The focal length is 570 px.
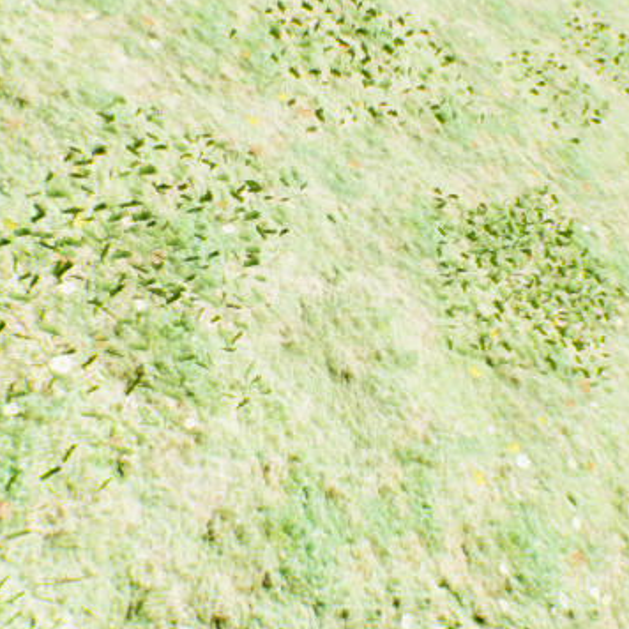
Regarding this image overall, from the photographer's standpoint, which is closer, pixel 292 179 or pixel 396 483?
pixel 396 483

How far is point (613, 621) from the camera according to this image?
3.77 metres

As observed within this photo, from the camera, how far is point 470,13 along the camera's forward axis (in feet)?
20.9

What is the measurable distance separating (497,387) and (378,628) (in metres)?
1.79

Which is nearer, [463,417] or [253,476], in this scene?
[253,476]

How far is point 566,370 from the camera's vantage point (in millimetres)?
4469

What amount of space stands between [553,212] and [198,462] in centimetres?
401

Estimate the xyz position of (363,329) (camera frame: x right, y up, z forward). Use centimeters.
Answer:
(35, -9, 399)

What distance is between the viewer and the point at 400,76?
5.34m

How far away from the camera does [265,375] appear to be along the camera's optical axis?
11.8 ft

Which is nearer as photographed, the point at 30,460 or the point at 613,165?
the point at 30,460

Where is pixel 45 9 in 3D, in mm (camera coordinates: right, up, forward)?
(-2039, 2320, 4131)

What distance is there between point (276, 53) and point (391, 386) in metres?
2.98

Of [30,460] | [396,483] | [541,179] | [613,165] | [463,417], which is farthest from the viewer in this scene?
[613,165]

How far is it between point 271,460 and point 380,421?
0.78 metres

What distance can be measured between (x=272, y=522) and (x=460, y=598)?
1.18 m

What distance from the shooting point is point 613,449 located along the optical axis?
4.35 metres

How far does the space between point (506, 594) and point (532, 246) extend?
2.81 m

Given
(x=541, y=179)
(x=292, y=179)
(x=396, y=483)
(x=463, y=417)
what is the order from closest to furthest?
(x=396, y=483) → (x=463, y=417) → (x=292, y=179) → (x=541, y=179)

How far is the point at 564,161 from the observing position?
573 cm

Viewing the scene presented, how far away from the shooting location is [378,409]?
3.78m

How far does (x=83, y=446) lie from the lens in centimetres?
308

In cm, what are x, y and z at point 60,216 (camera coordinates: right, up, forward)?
(-157, 62, 353)
